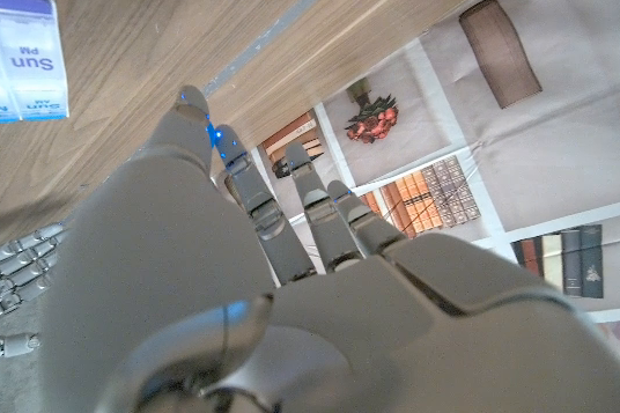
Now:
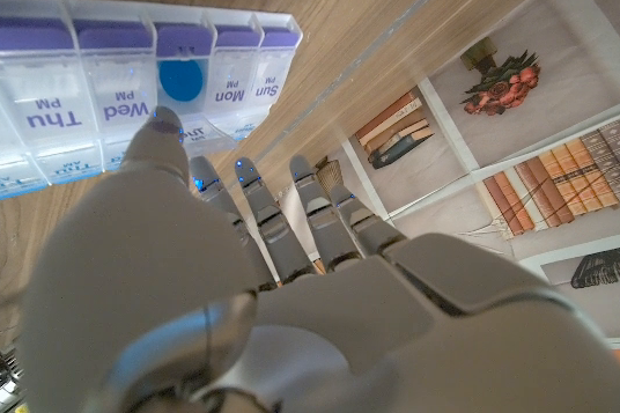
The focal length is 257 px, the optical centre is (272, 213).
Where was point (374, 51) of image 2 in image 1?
[246, 62]
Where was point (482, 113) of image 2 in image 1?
[359, 140]
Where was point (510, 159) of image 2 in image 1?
[377, 181]
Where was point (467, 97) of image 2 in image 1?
[349, 125]
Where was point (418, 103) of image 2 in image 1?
[313, 124]
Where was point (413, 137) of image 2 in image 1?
[308, 153]
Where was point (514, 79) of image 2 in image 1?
[381, 115]
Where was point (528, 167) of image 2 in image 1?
[388, 189]
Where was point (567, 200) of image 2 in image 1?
[412, 219]
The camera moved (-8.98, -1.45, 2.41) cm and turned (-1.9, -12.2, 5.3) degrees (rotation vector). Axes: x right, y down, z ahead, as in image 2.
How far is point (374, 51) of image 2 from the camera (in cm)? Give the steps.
In image 1: (246, 62)
Lens distortion: small, but non-square pixels can throw off triangulation
Depth: about 27.5 cm
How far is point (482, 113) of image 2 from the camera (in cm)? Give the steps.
In image 1: (359, 140)
Lens distortion: small, but non-square pixels can throw off triangulation
Depth: about 42.7 cm
